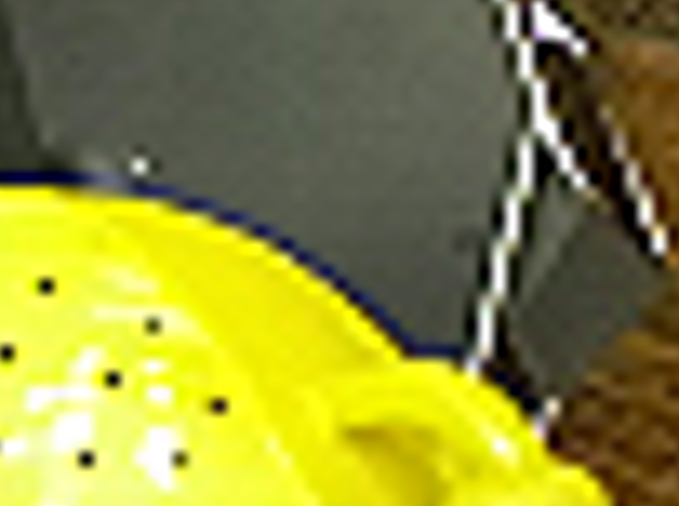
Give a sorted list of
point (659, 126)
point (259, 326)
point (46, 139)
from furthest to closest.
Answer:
point (659, 126) > point (46, 139) > point (259, 326)

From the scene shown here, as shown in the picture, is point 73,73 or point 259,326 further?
point 73,73

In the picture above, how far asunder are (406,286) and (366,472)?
32.4 centimetres

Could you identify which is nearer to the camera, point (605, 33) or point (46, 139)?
point (46, 139)

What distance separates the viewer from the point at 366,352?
7.29 inches

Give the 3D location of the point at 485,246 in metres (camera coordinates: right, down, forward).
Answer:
(0.056, -0.003, 0.469)

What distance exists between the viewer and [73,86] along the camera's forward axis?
21.59 inches

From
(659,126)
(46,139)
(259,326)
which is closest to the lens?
(259,326)

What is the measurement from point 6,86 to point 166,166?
10.4cm

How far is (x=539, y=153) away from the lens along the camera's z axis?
46.2 cm

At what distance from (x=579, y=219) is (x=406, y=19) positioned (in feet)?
0.35

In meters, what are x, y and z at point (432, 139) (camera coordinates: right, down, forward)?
(0.037, -0.046, 0.481)

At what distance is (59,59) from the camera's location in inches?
21.74

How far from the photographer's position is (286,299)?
18.1cm

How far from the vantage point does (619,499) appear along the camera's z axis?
75.0 cm

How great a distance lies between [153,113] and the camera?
1.741 ft

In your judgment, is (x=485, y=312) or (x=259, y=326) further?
(x=485, y=312)

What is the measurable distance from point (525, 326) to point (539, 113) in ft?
0.27

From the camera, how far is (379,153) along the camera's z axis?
490mm

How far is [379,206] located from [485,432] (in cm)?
33.4

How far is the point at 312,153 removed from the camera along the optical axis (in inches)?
19.73

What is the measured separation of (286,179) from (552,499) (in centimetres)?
36.6

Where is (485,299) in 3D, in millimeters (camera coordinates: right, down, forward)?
(56, 17, 470)
